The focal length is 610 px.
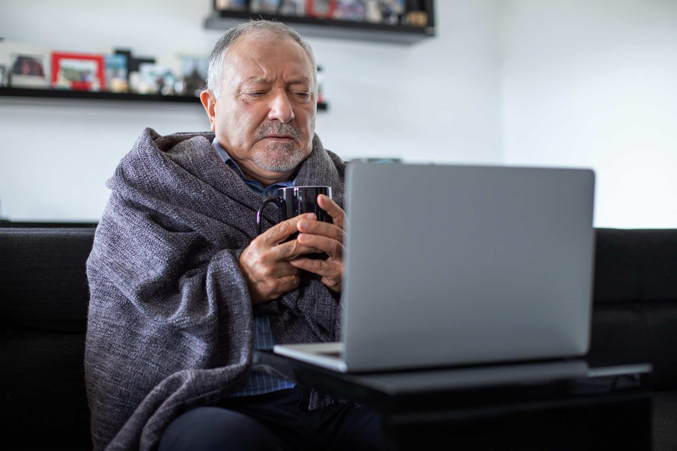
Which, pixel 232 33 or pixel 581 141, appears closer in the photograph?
pixel 232 33

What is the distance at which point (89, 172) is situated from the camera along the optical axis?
3.16 metres

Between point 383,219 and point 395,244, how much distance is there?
31 millimetres

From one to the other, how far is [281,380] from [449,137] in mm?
3055

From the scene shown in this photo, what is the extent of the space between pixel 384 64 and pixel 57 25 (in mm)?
1854

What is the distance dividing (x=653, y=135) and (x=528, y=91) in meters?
1.03

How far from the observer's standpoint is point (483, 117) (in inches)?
160

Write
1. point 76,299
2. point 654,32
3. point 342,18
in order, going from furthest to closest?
1. point 342,18
2. point 654,32
3. point 76,299

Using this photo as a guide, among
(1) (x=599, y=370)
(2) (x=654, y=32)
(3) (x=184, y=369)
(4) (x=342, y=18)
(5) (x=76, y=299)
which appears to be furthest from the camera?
(4) (x=342, y=18)

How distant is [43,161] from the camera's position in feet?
10.1

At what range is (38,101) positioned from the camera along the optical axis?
10.0 ft

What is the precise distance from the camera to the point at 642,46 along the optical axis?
3047 mm

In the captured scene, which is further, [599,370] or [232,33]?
[232,33]

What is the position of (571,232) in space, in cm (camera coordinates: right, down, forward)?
(29, 1, 76)

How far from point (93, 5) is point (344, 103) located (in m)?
1.47

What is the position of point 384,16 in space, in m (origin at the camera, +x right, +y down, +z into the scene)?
(0.28, -1.26, 3.72)

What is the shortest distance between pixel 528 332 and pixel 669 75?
105 inches

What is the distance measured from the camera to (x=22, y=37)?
3.05 m

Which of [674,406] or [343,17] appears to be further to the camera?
[343,17]

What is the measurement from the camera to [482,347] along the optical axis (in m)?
0.73

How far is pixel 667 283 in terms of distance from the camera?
1685 millimetres

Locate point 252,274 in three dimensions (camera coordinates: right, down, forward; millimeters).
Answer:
(-157, 91, 1130)

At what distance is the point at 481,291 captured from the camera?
71cm
